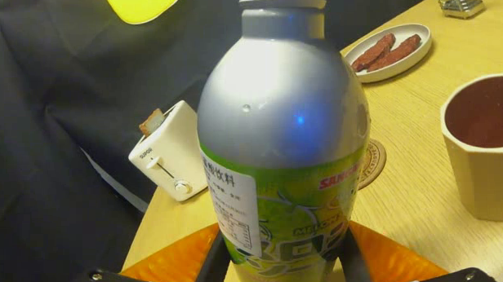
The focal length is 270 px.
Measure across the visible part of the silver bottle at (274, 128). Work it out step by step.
True size ≈ 5.6 cm
Opposite edges: (199, 143), (367, 111)
Apparent size = √((367 − 199)² + (143 − 111)²) = 171 px
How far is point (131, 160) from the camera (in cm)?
41.4
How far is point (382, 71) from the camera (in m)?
0.41
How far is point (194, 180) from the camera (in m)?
0.45
